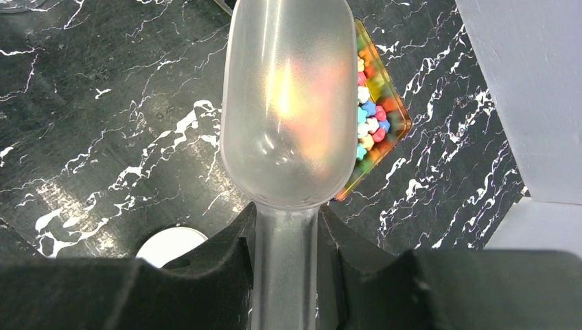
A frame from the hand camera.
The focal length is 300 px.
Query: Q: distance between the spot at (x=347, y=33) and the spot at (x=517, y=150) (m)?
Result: I'd say 0.693 m.
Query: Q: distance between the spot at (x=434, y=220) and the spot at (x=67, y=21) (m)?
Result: I'd say 0.576 m.
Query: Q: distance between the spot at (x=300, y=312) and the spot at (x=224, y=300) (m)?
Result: I'd say 0.078 m.
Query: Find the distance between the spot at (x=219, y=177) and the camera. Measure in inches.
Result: The camera is 13.6 in from the spot at (x=219, y=177).
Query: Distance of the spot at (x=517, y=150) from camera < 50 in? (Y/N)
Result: Y
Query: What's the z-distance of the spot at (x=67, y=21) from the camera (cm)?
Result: Depth: 27.4 cm.
